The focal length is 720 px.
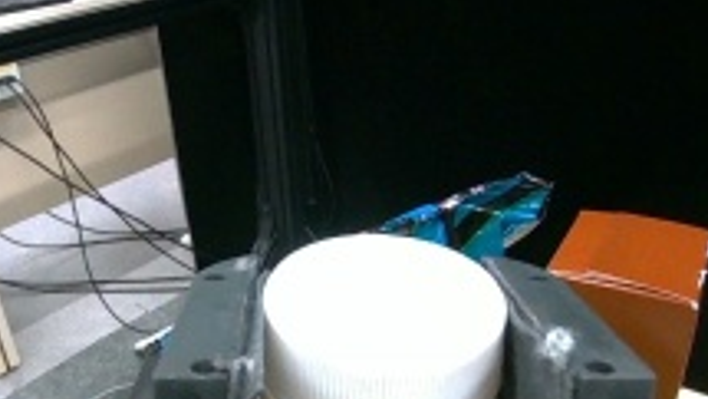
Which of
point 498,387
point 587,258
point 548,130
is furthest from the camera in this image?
point 548,130

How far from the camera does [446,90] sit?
3.902ft

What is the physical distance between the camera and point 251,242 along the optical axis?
1521 millimetres

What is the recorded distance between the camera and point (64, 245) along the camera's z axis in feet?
6.75

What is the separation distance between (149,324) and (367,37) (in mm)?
895

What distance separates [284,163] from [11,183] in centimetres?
58.2

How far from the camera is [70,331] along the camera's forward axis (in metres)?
1.68

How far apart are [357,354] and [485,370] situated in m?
0.01

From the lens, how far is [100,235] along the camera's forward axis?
2.02 meters

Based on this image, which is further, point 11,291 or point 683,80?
point 11,291

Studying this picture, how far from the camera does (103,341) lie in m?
1.64

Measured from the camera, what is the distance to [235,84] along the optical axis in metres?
1.34

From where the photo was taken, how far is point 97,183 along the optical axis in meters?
1.62

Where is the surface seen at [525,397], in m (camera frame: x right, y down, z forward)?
(0.020, 0.023, 0.083)

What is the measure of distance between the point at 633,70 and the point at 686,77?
2.63 inches

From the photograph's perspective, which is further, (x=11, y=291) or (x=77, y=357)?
(x=11, y=291)

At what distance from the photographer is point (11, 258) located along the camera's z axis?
2.00 metres

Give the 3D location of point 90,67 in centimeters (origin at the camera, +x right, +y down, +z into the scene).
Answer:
(-57.3, -28.4, 155.0)

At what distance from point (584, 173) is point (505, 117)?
0.487 feet

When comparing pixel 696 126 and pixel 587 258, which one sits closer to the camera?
pixel 587 258

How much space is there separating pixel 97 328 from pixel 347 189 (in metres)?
0.75

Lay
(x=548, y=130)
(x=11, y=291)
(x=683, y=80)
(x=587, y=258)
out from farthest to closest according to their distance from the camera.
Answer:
(x=11, y=291), (x=548, y=130), (x=683, y=80), (x=587, y=258)

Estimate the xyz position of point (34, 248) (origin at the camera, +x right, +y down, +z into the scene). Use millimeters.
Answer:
(-940, 146, 2044)
